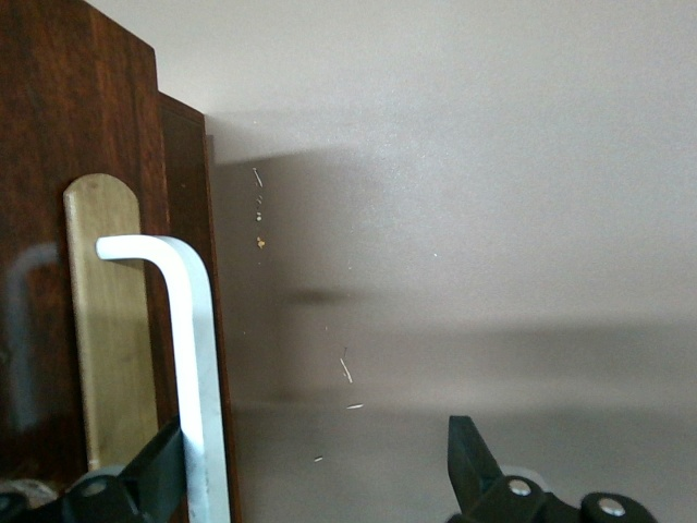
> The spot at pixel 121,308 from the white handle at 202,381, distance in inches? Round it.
Around 2 in.
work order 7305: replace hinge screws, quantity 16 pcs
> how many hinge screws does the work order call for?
16 pcs
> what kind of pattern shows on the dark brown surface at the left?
wood grain
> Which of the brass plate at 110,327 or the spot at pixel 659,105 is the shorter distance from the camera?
The closer one is the brass plate at 110,327.
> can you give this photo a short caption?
a pale curved handle on a dark wooden door beside a plain, shiny wall.
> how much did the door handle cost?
i can't tell what it cost from a photo.
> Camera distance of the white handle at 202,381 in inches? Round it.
I'd estimate 5 in.
